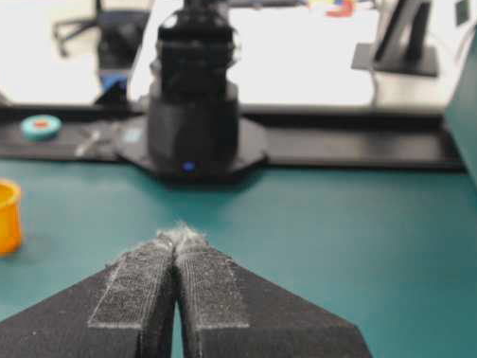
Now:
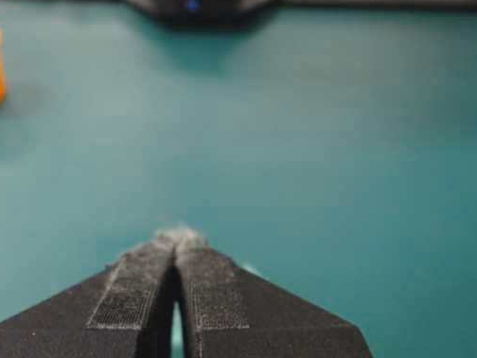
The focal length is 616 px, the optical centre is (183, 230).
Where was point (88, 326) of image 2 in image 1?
on the gripper
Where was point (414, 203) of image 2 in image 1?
[391, 338]
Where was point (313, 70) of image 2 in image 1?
[297, 221]
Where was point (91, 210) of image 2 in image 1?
hidden
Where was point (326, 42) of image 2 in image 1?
[307, 197]
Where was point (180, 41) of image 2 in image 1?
[178, 197]
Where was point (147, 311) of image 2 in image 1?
on the gripper
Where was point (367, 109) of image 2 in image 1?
[346, 255]
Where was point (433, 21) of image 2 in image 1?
[402, 180]
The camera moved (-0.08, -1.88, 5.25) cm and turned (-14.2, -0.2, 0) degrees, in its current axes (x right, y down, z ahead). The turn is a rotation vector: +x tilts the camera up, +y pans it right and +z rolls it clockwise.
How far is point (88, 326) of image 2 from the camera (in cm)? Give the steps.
In image 1: it moves with the camera, so can't triangulate
Estimated depth ≈ 9.2 cm
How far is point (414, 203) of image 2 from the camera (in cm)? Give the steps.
In image 1: (391, 338)
Lens distortion: small
With the camera's turn undone = (391, 338) rotated by (14.2, 0.2, 0) degrees = (391, 184)
Parallax in x = 391 - 414 = -23 px
Pixels from centre = 391 - 183 = 208 px
Depth = (focal length · move right - pixels from centre · move ahead) / parallax = (616 · (-0.08) - 208 · 5.25) / (-23) = (-49.28 - 1092) / (-23) = -1141.28 / (-23) = 49.6 cm
